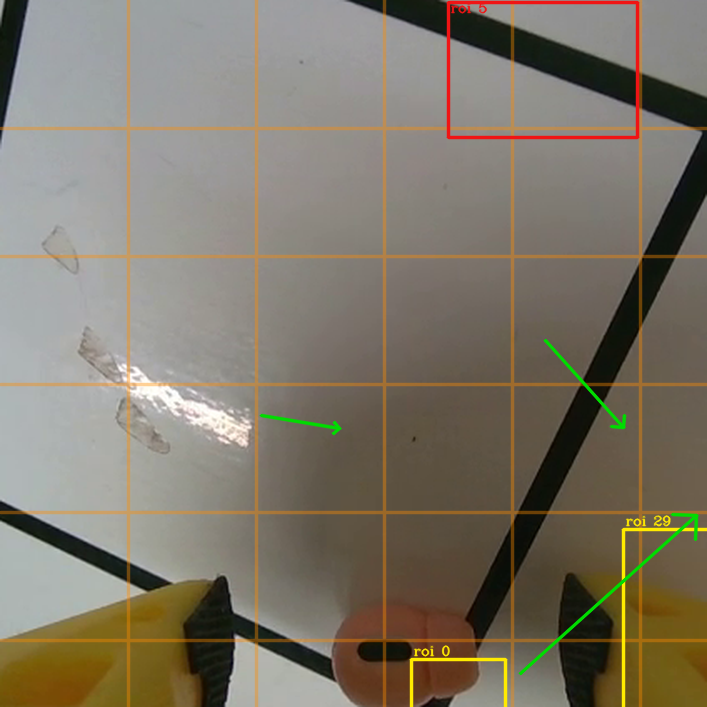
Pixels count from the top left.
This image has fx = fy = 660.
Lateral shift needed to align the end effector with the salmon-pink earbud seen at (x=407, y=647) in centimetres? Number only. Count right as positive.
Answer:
+0.2
